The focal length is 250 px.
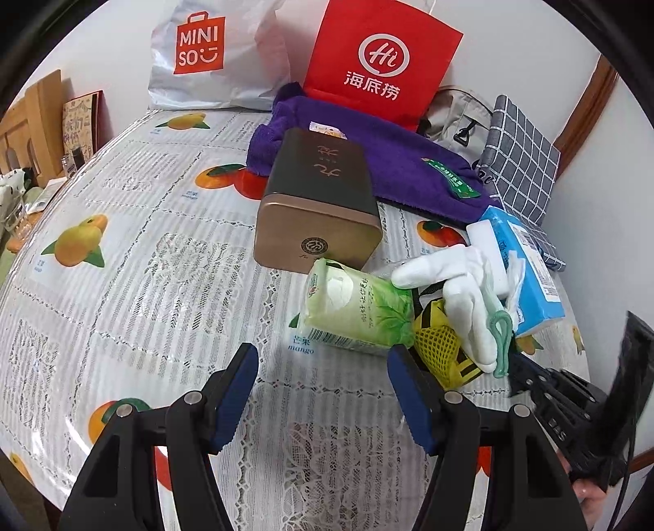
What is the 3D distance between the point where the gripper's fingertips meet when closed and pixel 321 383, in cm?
3.4

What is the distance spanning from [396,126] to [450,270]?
34.0cm

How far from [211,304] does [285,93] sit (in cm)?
37.1

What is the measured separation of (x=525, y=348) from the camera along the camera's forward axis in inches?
8.72

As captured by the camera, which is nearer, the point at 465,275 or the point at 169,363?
the point at 169,363

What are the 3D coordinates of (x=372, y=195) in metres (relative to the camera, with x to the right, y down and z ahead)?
(0.035, -0.062, 0.168)

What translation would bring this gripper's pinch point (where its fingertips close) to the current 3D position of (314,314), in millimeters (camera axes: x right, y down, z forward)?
(-4, -17, 14)

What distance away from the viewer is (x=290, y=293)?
0.588 feet

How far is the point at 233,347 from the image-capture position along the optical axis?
14.6cm

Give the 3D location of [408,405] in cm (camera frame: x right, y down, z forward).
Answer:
(3.2, 4.6, 8.4)

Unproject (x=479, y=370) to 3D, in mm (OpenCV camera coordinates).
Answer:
(120, 67, 158)

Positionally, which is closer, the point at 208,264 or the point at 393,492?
the point at 393,492

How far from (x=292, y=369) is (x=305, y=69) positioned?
468mm

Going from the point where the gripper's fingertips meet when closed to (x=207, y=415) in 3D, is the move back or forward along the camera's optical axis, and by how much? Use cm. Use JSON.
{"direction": "back", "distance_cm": 6.3}

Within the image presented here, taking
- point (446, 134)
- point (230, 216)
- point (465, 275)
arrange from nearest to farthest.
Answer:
point (465, 275)
point (230, 216)
point (446, 134)

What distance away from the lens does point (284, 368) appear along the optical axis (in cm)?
14.8

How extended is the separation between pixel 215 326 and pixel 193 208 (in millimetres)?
115

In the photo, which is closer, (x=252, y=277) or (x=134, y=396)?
(x=134, y=396)

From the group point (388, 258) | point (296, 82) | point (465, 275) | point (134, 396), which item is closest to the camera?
point (134, 396)

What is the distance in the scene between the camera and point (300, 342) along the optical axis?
6.32 inches

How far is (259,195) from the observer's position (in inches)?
8.85

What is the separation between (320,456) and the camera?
12.4 cm

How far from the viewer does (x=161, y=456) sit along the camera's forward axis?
96mm

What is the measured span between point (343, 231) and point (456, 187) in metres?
0.300

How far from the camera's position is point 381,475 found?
0.124 meters

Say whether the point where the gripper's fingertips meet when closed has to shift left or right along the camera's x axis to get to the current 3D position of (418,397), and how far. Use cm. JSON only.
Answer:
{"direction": "right", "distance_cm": 3.3}
